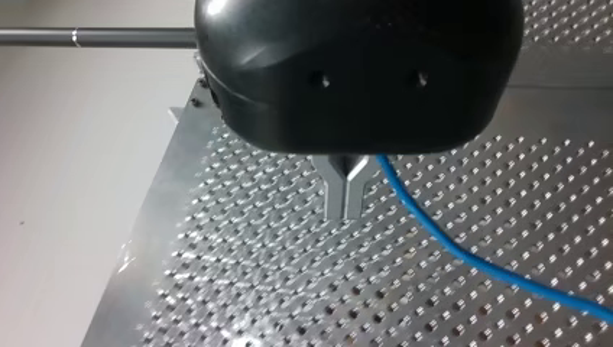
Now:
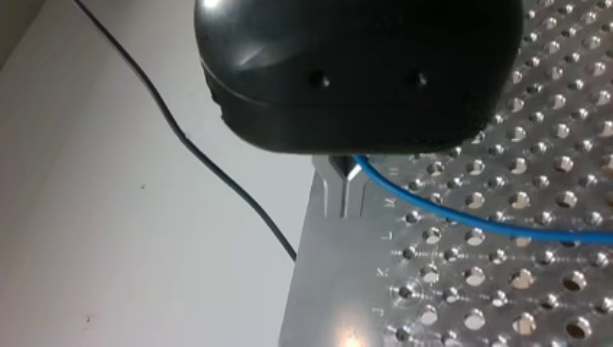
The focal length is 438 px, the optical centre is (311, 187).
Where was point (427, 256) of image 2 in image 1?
out of view
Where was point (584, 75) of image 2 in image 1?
out of view
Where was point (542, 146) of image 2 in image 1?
out of view
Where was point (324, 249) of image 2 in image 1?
out of view
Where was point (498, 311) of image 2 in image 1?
out of view
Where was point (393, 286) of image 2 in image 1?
out of view
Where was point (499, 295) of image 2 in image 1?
out of view
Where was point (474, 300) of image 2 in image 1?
out of view
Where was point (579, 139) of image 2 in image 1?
out of view
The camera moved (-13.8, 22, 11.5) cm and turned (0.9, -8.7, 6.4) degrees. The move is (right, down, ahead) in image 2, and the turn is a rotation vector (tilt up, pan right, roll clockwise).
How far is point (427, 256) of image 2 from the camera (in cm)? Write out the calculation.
Match in image 1: out of view, so can't triangulate
Depth ~ 21.8 cm
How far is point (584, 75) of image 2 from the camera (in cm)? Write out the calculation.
Match in image 1: out of view, so can't triangulate
Depth ~ 23.6 cm
